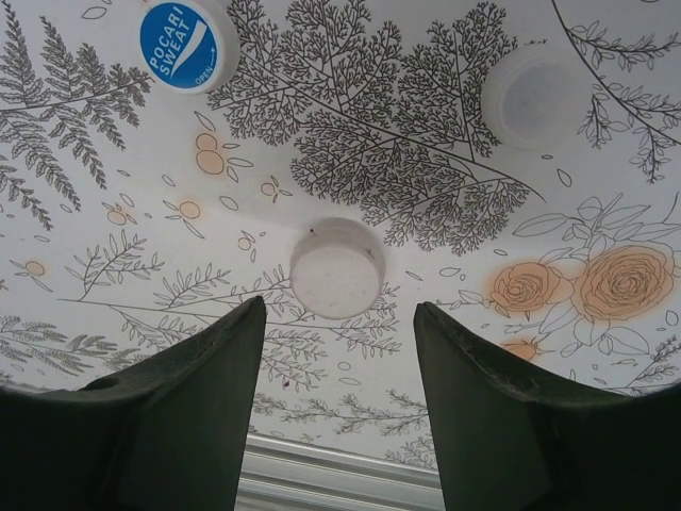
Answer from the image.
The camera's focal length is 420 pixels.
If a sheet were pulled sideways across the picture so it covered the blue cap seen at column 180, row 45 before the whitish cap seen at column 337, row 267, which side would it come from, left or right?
Left.
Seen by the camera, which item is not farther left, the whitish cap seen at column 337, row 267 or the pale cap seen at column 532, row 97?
The pale cap.
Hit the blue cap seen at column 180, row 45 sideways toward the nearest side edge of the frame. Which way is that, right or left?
Left.
